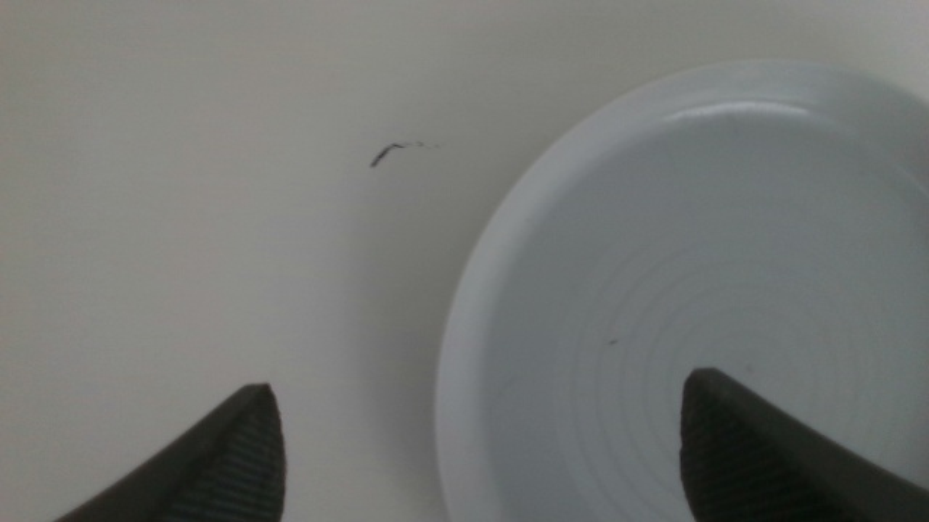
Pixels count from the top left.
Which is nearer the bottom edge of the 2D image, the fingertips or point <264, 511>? Point <264, 511> is closer to the bottom edge than the fingertips.
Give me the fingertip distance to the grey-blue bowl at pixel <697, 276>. The grey-blue bowl at pixel <697, 276> is 0.105 metres away.
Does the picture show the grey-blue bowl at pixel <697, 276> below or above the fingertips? The grey-blue bowl at pixel <697, 276> appears above the fingertips in the picture.
